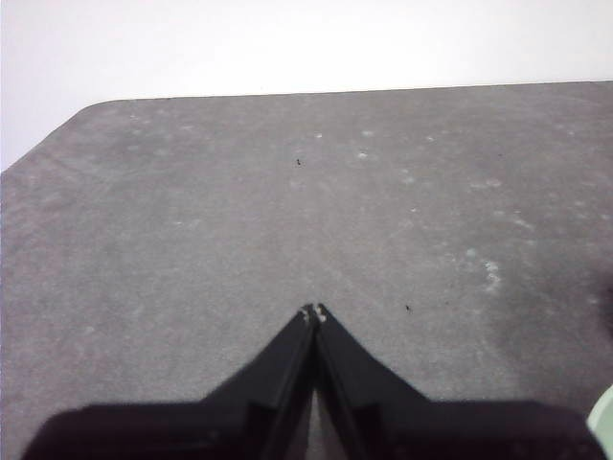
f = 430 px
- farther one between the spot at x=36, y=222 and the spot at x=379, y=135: the spot at x=379, y=135
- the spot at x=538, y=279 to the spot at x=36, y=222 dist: 43.5cm
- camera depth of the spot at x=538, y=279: 32.3cm
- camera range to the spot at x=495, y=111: 63.2cm
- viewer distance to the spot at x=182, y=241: 37.5cm
